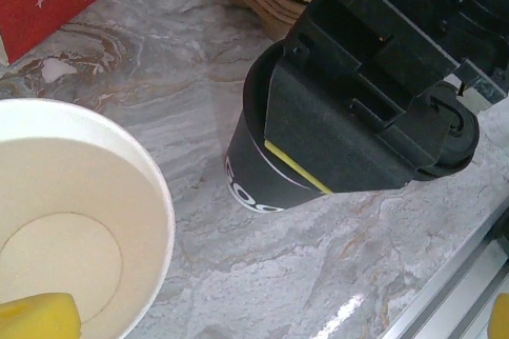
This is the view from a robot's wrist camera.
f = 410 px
If the white paper cup seen at [54, 202] were slid straight toward the black cup seen at [285, 190], would it move left or right across the image?
right
If the box drawn around the black cup seen at [285, 190] is expanded until it covers the white paper cup seen at [54, 202] too, which vertical edge of the box stays where it was, the right or left one?
right
